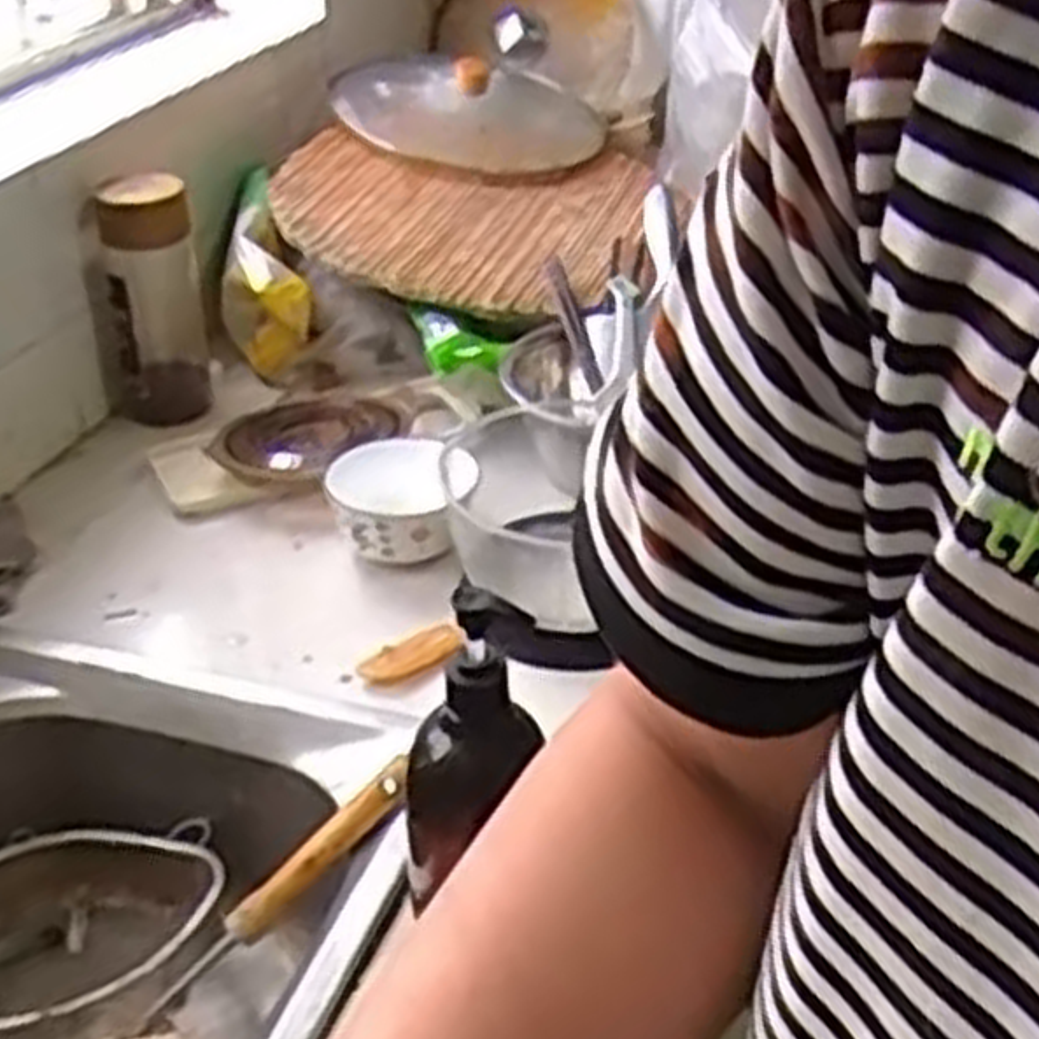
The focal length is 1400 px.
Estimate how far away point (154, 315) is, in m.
1.15
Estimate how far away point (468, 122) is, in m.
1.43
